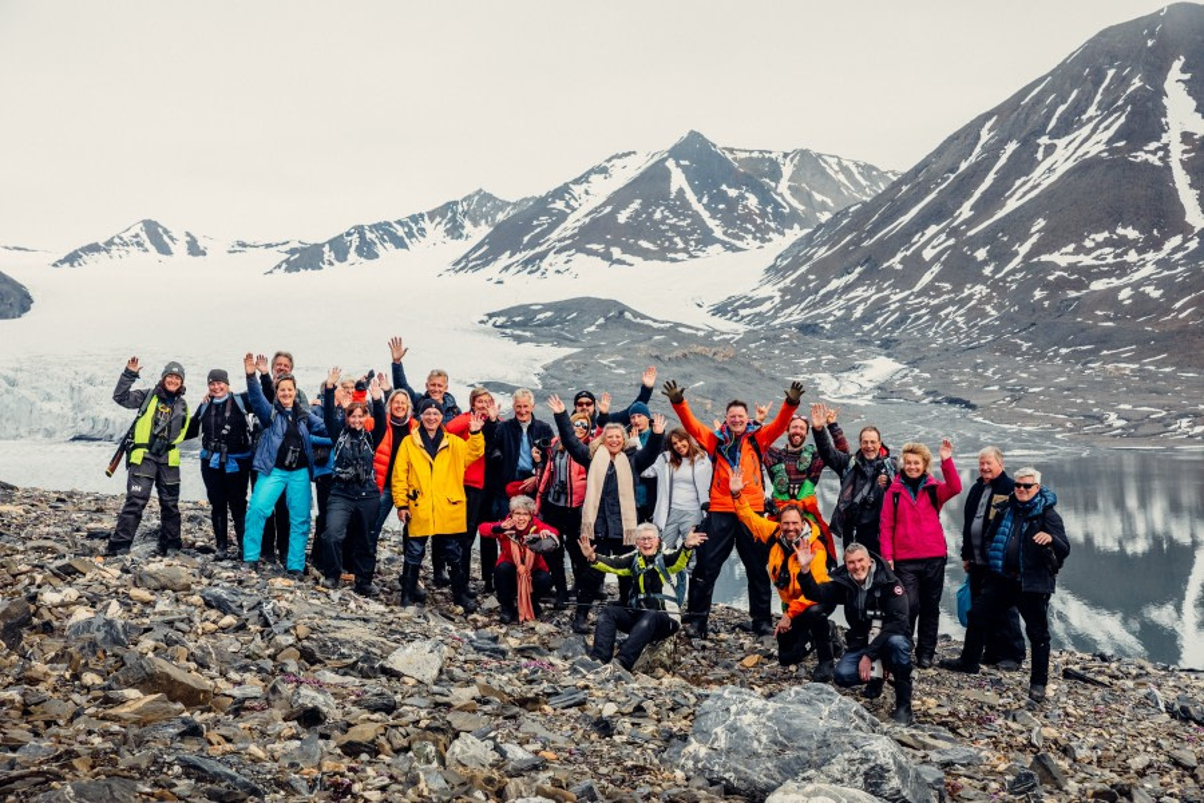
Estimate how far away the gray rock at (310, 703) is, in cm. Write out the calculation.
Edge pixels: (290, 699), (335, 716)
Actual span ≈ 33.3 cm
Apparent span = √((335 − 290)² + (716 − 699)²) = 48 px
Focal length ≈ 900 px
Depth = focal length × actual span / apparent span = 900 × 33.3 / 48 = 624.4 cm
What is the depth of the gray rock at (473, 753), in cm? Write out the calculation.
Edge pixels: (447, 750), (500, 757)
Actual span ≈ 35.8 cm
Apparent span = √((500 − 447)² + (757 − 750)²) = 53 px
Depth = focal length × actual span / apparent span = 900 × 35.8 / 53 = 607.9 cm
